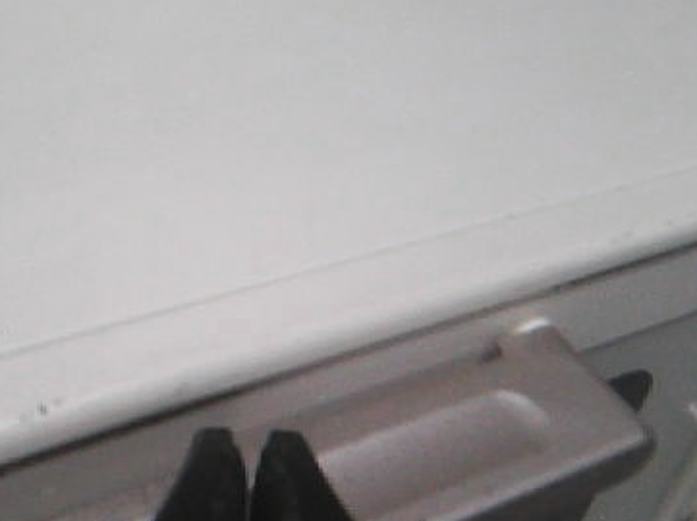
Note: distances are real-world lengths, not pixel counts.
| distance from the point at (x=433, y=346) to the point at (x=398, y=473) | 0.03 m |
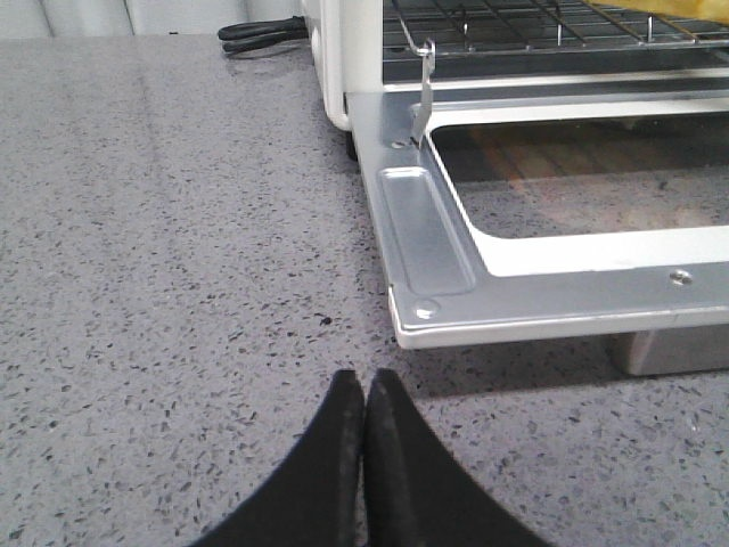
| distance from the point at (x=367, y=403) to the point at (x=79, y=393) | 0.12 m |
